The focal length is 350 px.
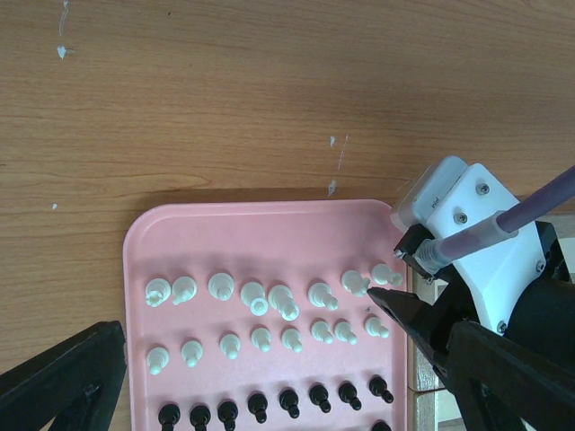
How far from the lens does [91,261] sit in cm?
25.1

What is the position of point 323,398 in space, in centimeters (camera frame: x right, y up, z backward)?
(3.2, -14.7, -28.4)

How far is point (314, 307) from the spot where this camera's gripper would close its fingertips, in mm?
199

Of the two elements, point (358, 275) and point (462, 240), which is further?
point (358, 275)

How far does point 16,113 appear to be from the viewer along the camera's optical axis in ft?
0.78

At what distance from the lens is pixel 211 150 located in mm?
268

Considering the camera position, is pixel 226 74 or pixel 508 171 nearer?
pixel 226 74

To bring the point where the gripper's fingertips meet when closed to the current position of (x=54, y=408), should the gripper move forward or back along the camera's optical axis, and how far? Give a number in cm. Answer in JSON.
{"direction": "back", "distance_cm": 2.7}

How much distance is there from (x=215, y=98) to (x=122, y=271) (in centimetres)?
14.7

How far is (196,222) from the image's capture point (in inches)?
10.39

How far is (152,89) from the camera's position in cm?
25.6

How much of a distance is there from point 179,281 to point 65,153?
12.1cm

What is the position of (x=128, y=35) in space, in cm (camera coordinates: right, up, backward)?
(-11.2, 13.1, -25.1)

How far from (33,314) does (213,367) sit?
0.13m

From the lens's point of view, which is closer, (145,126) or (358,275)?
(145,126)

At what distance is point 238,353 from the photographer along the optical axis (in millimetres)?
275

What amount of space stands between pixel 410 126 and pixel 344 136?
0.205 feet

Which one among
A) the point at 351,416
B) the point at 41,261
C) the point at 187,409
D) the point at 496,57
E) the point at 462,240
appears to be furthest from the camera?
the point at 496,57

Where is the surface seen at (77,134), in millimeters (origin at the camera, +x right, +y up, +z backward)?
(-146, 59, -246)

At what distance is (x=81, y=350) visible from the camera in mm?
76

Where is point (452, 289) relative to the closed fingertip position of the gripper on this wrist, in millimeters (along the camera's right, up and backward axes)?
(92, -6, -98)

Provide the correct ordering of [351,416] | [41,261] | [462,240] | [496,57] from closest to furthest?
[462,240] < [41,261] < [351,416] < [496,57]

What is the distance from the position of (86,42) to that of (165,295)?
0.618 feet

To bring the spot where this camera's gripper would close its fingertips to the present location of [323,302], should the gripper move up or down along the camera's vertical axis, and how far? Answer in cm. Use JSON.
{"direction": "down", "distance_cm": 3.3}

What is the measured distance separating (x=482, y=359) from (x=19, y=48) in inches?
12.23

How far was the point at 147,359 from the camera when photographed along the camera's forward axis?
0.26 meters

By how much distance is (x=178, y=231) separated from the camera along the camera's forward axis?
0.857ft
